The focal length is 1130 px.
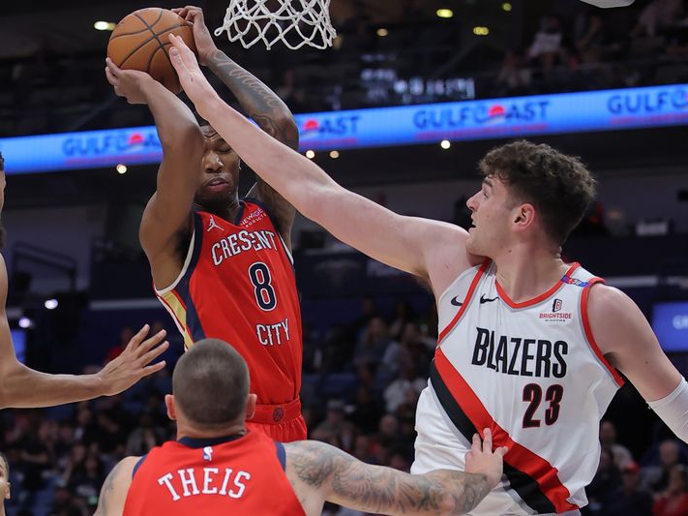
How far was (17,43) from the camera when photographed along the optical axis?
24282 mm

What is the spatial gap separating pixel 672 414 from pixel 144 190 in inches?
756

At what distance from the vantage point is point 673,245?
16.5 m

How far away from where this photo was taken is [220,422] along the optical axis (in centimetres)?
304

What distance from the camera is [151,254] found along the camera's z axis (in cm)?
475

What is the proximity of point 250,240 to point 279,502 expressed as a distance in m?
2.01

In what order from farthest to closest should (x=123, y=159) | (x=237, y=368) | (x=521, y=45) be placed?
(x=521, y=45)
(x=123, y=159)
(x=237, y=368)

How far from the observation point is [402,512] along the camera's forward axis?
10.6 ft

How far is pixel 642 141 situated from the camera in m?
18.2

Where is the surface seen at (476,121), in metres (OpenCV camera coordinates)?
(1.84, -1.90, 15.68)

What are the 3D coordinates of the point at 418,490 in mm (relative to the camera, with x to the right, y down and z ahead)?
(214, 668, 3241)

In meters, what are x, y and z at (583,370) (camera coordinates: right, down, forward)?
(0.75, 0.35, 3.51)

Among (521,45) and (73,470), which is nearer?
(73,470)

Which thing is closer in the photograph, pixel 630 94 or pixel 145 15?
pixel 145 15

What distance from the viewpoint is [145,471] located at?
10.0ft

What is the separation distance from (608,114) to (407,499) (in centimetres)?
1284

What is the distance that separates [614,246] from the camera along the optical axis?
54.4 ft

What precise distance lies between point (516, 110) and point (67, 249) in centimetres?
1104

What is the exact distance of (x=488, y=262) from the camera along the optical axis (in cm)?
374

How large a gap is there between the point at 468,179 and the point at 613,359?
55.2ft

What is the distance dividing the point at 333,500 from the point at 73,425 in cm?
1389

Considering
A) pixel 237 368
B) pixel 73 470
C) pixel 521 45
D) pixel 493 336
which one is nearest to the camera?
pixel 237 368

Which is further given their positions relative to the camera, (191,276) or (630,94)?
(630,94)
